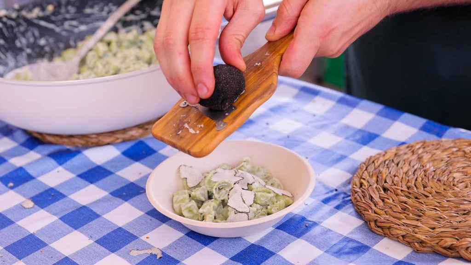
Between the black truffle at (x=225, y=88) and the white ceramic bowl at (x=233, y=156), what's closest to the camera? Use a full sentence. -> The black truffle at (x=225, y=88) and the white ceramic bowl at (x=233, y=156) differ in depth, and the closer of them is the black truffle.
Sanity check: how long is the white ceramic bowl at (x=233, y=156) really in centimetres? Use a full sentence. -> The longest side of the white ceramic bowl at (x=233, y=156) is approximately 15.4 cm.
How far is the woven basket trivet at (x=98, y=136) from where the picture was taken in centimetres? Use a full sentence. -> The camera is separated from the woven basket trivet at (x=98, y=136) by 83.7 cm.
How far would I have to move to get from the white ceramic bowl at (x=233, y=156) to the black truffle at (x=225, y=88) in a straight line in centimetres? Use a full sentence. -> distance from the white ceramic bowl at (x=233, y=156) to the black truffle at (x=225, y=88) is roughly 13.5 cm
